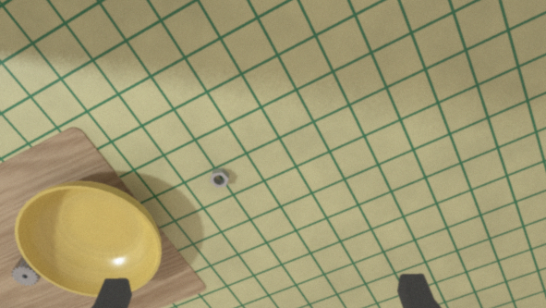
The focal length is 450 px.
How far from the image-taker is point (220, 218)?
1.512ft

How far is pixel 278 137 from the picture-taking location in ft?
1.360

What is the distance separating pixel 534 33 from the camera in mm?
368

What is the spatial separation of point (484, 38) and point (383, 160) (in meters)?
0.134

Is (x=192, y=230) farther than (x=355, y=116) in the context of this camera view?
Yes

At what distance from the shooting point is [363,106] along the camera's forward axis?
400 millimetres

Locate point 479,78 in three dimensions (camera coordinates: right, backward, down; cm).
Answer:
(17.6, -38.7, -6.5)

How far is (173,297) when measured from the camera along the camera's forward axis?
1.687 ft

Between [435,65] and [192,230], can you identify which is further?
[192,230]

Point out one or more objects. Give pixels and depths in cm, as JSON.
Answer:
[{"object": "bowl", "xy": [88, 237], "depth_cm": 46.5}, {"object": "gear", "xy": [24, 273], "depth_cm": 46.7}, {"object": "nut", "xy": [219, 173], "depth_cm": 42.4}]

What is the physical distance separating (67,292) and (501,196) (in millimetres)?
478

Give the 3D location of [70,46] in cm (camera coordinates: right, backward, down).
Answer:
(-16.8, -37.2, -8.9)

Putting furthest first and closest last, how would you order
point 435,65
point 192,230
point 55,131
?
point 192,230, point 55,131, point 435,65

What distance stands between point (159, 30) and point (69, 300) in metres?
0.338

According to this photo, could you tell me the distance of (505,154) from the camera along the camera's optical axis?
424 mm

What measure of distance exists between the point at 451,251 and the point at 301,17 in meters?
0.297

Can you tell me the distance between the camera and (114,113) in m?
0.402

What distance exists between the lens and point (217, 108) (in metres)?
0.400
